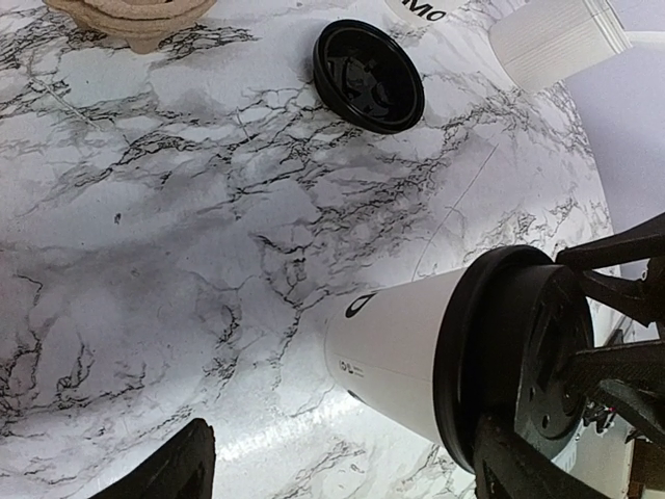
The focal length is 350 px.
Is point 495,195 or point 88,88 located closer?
point 88,88

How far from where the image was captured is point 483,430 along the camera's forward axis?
0.277 feet

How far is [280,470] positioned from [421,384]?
117mm

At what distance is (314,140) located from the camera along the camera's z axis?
0.680ft

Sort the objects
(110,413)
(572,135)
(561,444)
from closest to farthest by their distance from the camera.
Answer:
(561,444), (110,413), (572,135)

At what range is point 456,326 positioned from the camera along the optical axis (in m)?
0.098

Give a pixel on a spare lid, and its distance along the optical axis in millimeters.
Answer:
(370, 75), 235 millimeters

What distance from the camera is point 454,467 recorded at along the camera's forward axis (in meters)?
0.231

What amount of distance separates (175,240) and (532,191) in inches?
13.38

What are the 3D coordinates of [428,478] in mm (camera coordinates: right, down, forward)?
(66, 163, 217)

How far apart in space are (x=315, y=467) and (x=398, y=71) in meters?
0.274

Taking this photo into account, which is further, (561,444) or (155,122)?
(155,122)

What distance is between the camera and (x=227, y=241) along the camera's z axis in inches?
6.86

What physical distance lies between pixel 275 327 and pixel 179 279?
0.185 ft

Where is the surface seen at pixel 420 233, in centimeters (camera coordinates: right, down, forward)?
(5.6, -1.6, 23.9)

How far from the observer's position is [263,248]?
18.3cm

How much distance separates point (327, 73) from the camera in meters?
0.192

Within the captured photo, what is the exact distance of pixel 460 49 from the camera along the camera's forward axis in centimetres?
30.9
